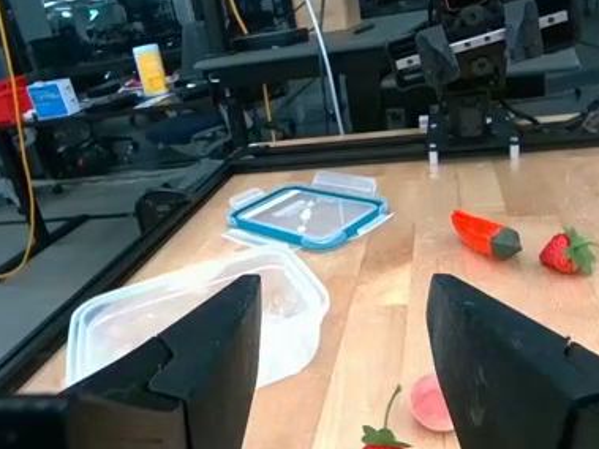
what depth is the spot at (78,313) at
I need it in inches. 15.1 inches.
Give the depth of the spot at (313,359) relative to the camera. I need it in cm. The depth is 37.4 centimetres.
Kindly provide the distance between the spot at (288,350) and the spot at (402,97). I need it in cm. Roughly 80.9 centimetres in a straight line.
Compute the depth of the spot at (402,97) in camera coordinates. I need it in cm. It's 105.5 centimetres away.
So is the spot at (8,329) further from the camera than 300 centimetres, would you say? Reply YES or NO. NO
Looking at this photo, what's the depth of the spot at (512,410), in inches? Maybe 2.9 inches.
